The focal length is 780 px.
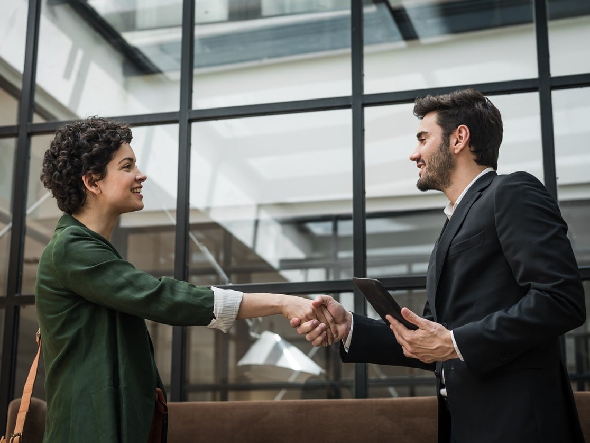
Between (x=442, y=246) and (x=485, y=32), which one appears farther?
(x=485, y=32)

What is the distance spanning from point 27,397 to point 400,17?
9.96 feet

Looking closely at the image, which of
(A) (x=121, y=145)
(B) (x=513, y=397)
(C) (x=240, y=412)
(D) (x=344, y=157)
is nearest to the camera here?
(B) (x=513, y=397)

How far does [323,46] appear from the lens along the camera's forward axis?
470 centimetres

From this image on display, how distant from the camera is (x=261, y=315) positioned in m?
2.87

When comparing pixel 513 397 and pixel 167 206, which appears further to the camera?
pixel 167 206

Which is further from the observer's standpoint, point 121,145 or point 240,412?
point 240,412

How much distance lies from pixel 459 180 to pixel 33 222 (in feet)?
9.65

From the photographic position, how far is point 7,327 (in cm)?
459

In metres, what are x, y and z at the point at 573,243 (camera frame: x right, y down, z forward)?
(1.46, 0.11, 4.10)

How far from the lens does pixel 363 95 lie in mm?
4492

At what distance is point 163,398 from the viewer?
111 inches

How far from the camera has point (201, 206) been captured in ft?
15.1

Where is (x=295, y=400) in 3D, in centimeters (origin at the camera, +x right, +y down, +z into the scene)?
(0, 86, 377)

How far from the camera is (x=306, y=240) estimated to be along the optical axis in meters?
4.42

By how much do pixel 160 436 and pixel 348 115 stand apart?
2361 millimetres

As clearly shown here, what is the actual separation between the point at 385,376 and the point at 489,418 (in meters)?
2.02

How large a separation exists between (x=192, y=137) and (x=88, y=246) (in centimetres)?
208

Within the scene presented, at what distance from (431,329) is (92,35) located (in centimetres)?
355

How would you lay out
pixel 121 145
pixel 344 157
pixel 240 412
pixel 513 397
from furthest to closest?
pixel 344 157 > pixel 240 412 > pixel 121 145 > pixel 513 397

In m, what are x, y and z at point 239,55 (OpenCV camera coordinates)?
(-0.34, -1.02, 4.82)

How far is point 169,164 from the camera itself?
468 cm

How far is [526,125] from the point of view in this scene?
4238 mm
